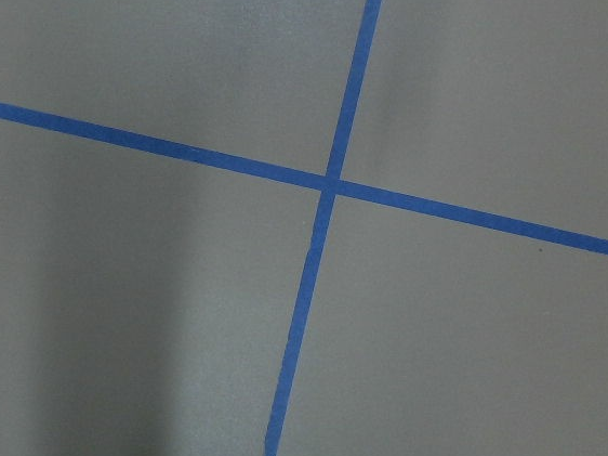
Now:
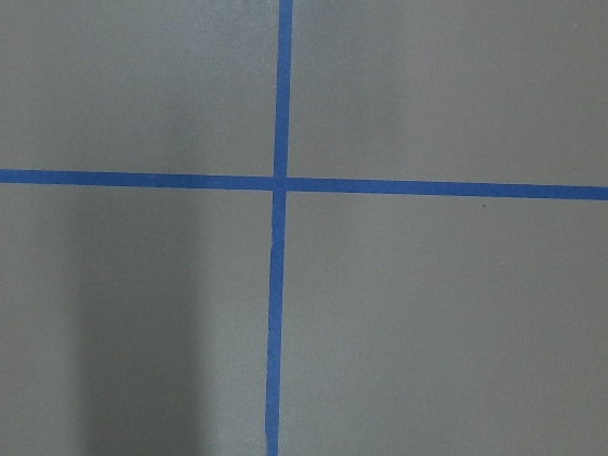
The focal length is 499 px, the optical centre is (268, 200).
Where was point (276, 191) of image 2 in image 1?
[325, 192]
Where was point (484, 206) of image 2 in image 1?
[540, 250]
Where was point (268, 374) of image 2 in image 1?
[279, 384]
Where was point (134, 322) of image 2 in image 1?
[145, 304]
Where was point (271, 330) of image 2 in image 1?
[290, 340]
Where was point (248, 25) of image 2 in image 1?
[330, 1]
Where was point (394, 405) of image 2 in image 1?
[402, 439]
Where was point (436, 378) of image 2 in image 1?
[451, 418]
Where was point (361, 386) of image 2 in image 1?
[373, 413]
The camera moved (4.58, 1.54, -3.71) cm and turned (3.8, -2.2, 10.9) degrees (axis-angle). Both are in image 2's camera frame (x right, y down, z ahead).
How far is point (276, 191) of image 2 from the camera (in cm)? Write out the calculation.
Same point in image 1: (325, 192)
Lens distortion: small
Without the rotation = (325, 192) rotated by (-3.8, 2.2, -10.9) degrees = (345, 212)
Shift in x = 345 - 276 = 69 px
Pixels from centre = 345 - 268 = 77 px
Depth = (focal length × move right - pixels from centre × move ahead) / shift = (499 × 4.58 - 77 × (-3.71)) / 69 = (2285.42 - (-285.67)) / 69 = 2571.09 / 69 = 37.3 cm
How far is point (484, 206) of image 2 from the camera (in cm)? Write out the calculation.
Same point in image 1: (540, 250)
Lens distortion: small
Without the rotation = (540, 250) rotated by (-3.8, 2.2, -10.9) degrees = (575, 229)
Shift in x = 575 - 484 = 91 px
Pixels from centre = 575 - 268 = 307 px
Depth = (focal length × move right - pixels from centre × move ahead) / shift = (499 × 4.58 - 307 × (-3.71)) / 91 = (2285.42 - (-1138.97)) / 91 = 3424.39 / 91 = 37.6 cm
